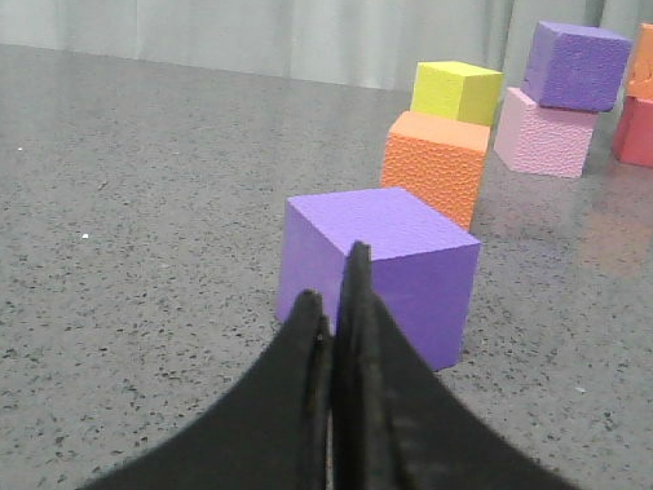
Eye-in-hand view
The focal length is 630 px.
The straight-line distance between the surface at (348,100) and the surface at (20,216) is 412 millimeters.
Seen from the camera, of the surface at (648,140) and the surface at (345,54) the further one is the surface at (345,54).
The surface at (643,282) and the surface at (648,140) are 263 millimeters apart.
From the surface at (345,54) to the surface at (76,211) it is 467 millimeters.
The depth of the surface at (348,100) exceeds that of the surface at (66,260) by 371 millimeters.
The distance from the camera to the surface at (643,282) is 366 millimeters.
